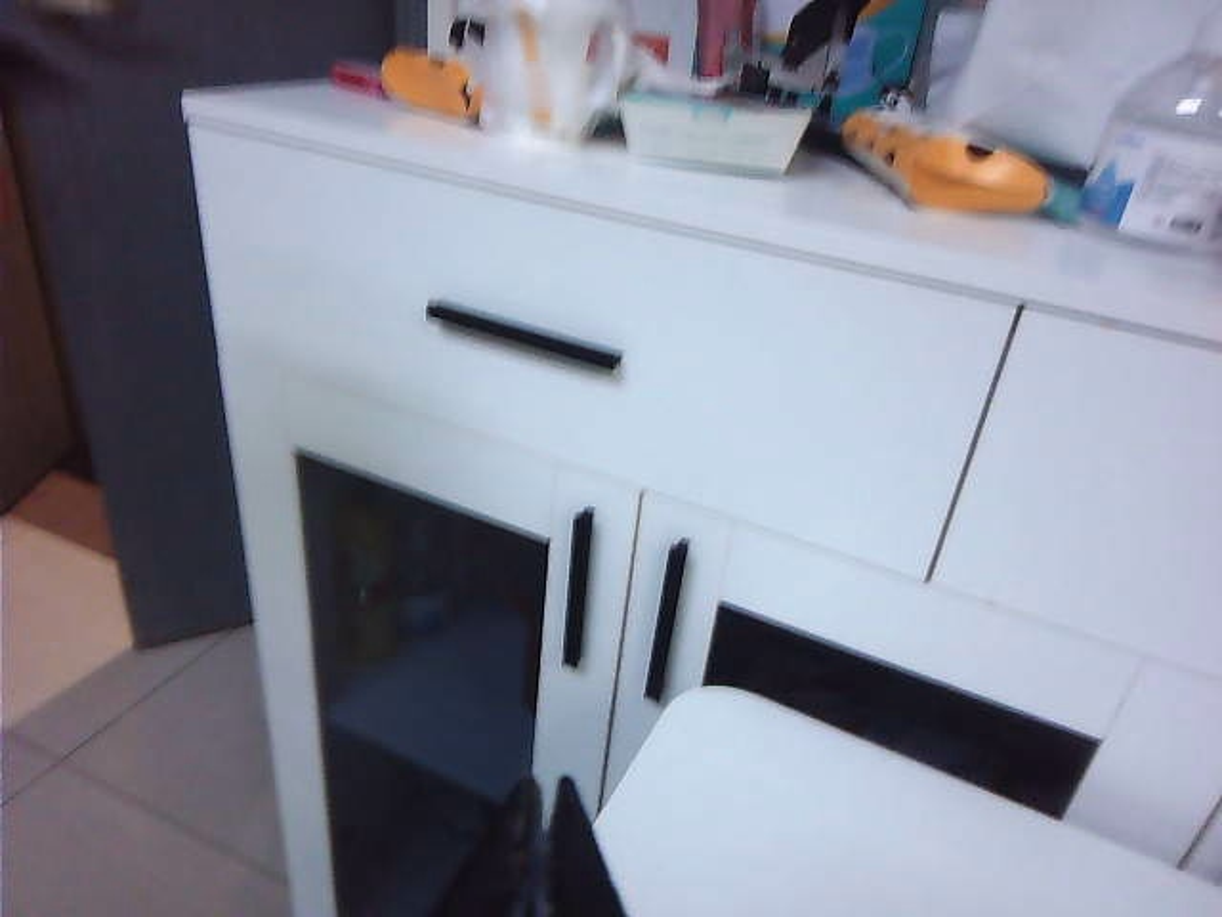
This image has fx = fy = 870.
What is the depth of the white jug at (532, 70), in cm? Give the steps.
Real size ≈ 11.0 cm
Endpoints: (472, 70), (627, 70)
Apparent size = 627 − 472 = 155 px
Distance from the camera = focal length × real size ÷ apparent size = 870 × 11.0 ÷ 155 = 61.7 cm
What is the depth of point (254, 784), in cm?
140.3
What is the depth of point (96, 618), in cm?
168.6
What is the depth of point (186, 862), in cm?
127.4
